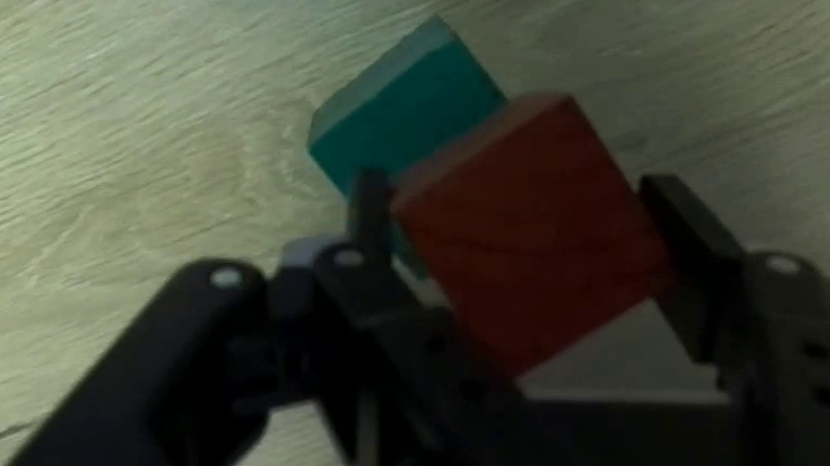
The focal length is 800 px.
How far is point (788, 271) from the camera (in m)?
0.124
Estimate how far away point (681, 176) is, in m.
0.268
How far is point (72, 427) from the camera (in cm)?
9.1
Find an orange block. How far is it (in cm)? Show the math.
Pixel: (537, 247)
Edges: (442, 287), (622, 173)
Size in the image = √((622 - 442)² + (287 - 173)²) = 213 px
Actual size ≈ 4.1 cm
Distance = focal length × actual size / size in the image = 800 × 4.1 / 213 = 15.4 cm
